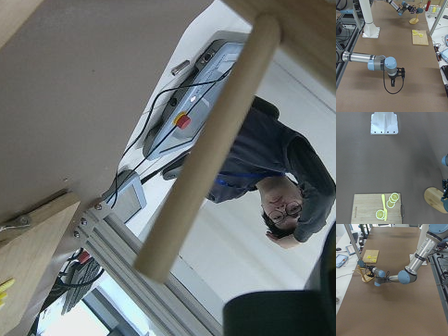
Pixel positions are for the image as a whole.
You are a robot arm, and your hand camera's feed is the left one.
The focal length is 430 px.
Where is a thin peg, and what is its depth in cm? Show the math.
Pixel: (208, 146)
Opposite edges: (147, 276), (274, 18)
Size in pixels = sqrt((274 - 147)^2 + (276 - 18)^2) = 288 px
Physical size ≈ 7.9 cm
Distance from the camera = focal length * physical size / size in pixels = 430 * 7.9 / 288 = 11.8 cm
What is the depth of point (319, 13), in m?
0.118
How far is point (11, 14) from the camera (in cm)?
21.2
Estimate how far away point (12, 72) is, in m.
0.256
